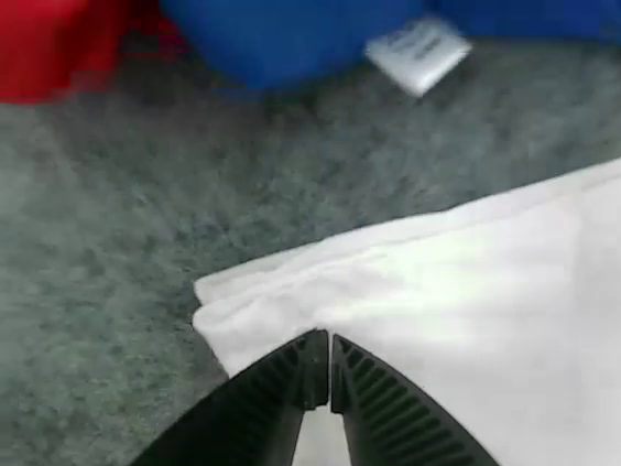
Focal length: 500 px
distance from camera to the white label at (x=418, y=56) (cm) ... 10.2
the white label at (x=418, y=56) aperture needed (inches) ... 0.7
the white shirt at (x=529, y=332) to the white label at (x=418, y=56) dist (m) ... 0.082
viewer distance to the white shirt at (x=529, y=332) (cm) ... 14.2
